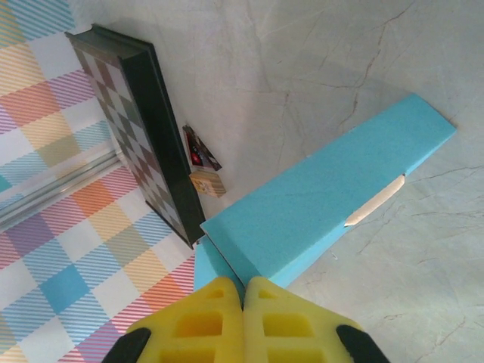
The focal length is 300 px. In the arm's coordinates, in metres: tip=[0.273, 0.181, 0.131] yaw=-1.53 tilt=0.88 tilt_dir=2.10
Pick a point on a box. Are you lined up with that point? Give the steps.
Box: pixel (325, 189)
Going straight down, the gripper lands at: (270, 269)
Gap right in the picture ~ -0.006 m, after correcting for the viewing angle (in raw pixels, the point is right of the landing spot)
Gap up in the picture ~ 0.006 m
Picture right, in the arm's axes = (cos(yaw), sin(yaw)) = (cos(-1.53), sin(-1.53)) = (0.041, -0.999)
Picture up, in the arm's axes = (-sin(yaw), cos(yaw)) = (0.999, 0.041)
Move = gap right * picture right + gap up * picture up = -0.006 * (0.041, -0.999) + 0.006 * (0.999, 0.041) = (0.006, 0.006) m
Target = tip + move = (0.273, 0.181) + (0.006, 0.006) = (0.279, 0.187) m
Length of the move = sqrt(0.006**2 + 0.006**2) = 0.008 m
Lined up (within 0.02 m)? 0.008 < 0.02, so yes
